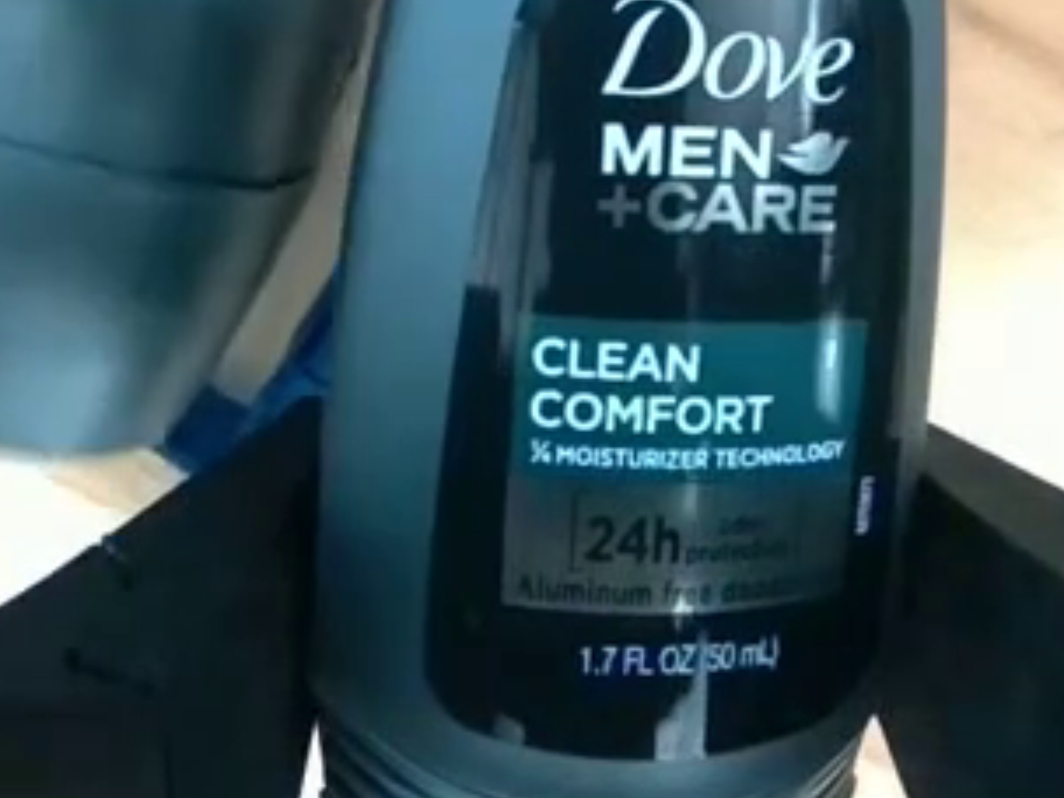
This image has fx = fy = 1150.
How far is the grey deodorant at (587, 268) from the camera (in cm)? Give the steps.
True span ≈ 3.9 cm
Edge pixels: (347, 250), (933, 295)
Span in pixels = √((933 - 347)² + (295 - 250)²) = 588 px
Depth = focal length × true span / span in pixels = 1150 × 3.9 / 588 = 7.6 cm
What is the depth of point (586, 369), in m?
0.07
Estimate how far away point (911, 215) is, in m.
0.07
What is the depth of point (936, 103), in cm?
7.5
